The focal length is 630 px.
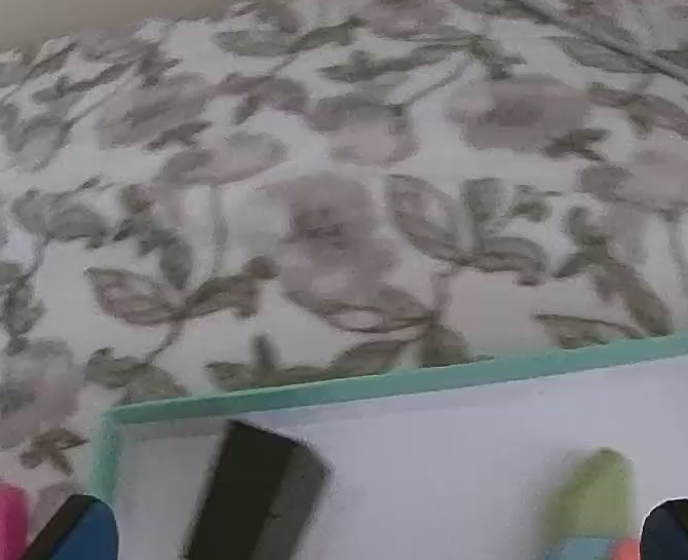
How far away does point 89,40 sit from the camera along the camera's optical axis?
1.364ft

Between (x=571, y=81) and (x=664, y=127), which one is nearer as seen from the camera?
(x=664, y=127)

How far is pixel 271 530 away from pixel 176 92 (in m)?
0.272

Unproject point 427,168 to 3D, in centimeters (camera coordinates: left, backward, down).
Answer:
(-4.0, -29.7, -5.4)

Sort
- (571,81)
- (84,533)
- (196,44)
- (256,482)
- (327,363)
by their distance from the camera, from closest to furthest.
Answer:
(84,533)
(256,482)
(327,363)
(571,81)
(196,44)

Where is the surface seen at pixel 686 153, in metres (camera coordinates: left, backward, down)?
(-0.171, -0.280, -0.066)

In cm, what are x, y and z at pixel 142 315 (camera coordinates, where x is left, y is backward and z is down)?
(9.2, -27.8, 1.6)

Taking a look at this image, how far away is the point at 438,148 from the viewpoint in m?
0.304

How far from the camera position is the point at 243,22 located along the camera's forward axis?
39.1 centimetres

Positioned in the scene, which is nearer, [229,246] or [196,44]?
[229,246]

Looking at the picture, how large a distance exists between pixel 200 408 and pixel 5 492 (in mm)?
98

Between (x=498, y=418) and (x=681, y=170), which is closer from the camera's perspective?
(x=498, y=418)

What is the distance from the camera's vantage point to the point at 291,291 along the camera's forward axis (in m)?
0.273

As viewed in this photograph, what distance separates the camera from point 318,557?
0.208m

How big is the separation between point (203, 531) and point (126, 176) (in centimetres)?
21.1

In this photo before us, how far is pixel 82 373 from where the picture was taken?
10.52 inches

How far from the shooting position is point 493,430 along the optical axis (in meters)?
0.222

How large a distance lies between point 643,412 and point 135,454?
7.82 inches

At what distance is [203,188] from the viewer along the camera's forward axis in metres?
0.297

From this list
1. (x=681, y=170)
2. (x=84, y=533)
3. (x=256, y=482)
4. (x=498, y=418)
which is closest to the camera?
(x=84, y=533)

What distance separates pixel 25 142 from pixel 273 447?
0.291 meters

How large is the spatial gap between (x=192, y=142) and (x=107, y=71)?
115 millimetres

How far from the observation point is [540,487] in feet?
0.685
